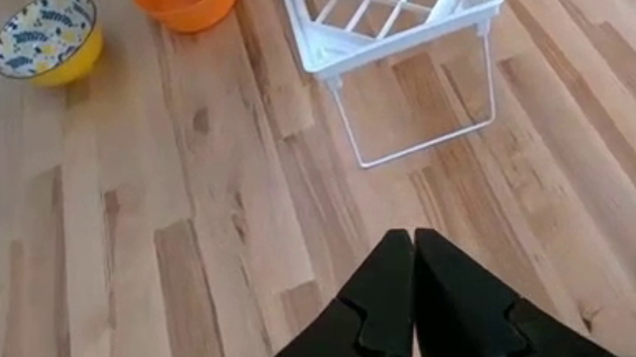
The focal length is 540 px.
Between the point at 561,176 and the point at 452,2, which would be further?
the point at 561,176

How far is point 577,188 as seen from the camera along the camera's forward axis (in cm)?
41.5

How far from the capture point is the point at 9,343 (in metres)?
0.50

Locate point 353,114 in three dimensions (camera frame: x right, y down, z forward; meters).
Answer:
(0.035, -0.061, 0.506)

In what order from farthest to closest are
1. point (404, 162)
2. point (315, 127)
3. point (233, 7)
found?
point (233, 7) → point (315, 127) → point (404, 162)

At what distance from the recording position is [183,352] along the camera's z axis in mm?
450

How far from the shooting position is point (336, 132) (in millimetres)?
502

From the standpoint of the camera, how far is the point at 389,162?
473 mm

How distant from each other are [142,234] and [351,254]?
0.660 feet

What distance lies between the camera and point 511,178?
434mm

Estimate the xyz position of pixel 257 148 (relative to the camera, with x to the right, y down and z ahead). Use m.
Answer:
(-0.056, -0.029, 0.519)

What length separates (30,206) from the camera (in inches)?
22.24

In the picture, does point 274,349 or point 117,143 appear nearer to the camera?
point 274,349

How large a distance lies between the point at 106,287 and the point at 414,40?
34.9 centimetres

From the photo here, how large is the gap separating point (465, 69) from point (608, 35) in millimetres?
135

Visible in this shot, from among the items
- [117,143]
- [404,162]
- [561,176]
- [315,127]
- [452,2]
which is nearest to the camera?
[452,2]

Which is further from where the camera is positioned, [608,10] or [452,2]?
[608,10]

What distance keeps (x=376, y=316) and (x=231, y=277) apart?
1.353 feet

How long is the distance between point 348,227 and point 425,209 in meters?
0.07

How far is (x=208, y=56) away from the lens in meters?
0.59

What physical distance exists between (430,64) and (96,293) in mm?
371

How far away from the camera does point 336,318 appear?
0.224 ft

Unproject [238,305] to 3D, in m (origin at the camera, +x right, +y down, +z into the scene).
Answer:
(-0.064, 0.104, 0.454)
